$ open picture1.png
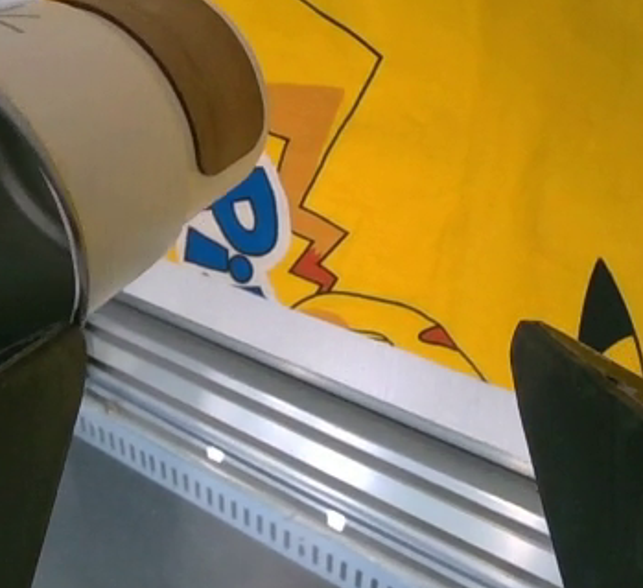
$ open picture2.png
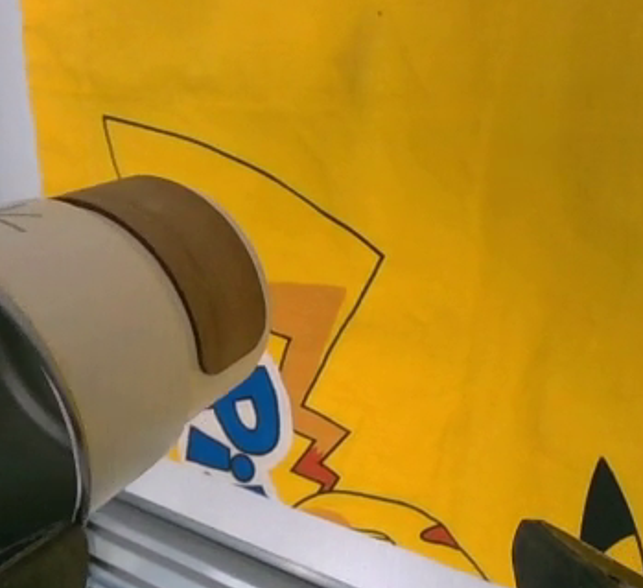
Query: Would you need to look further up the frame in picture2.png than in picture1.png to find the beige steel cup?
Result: No.
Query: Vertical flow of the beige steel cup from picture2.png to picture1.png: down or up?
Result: Up.
